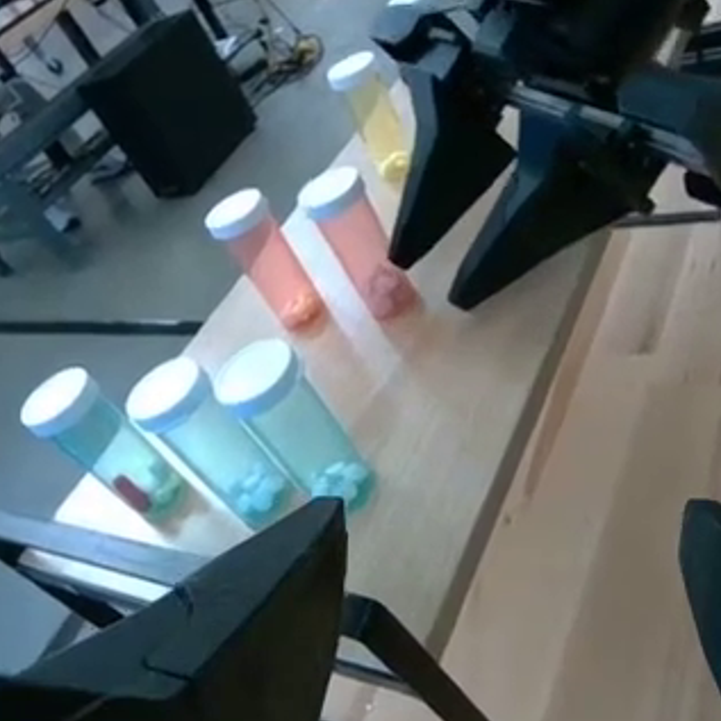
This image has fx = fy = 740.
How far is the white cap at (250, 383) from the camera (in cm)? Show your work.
True size ≈ 2.6 cm
Edges: (226, 408), (289, 346)
Size in the image = sqrt((289 - 226)^2 + (408 - 346)^2) = 88 px
Depth = focal length * true size / size in the image = 740 * 2.6 / 88 = 21.9 cm
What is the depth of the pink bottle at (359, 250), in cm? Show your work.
True size ≈ 6.4 cm
Edges: (323, 176), (393, 317)
Size in the image = sqrt((393 - 323)^2 + (317 - 176)^2) = 157 px
Depth = focal length * true size / size in the image = 740 * 6.4 / 157 = 30.2 cm
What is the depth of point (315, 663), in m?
0.088
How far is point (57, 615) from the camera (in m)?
1.790
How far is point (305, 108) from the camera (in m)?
3.526
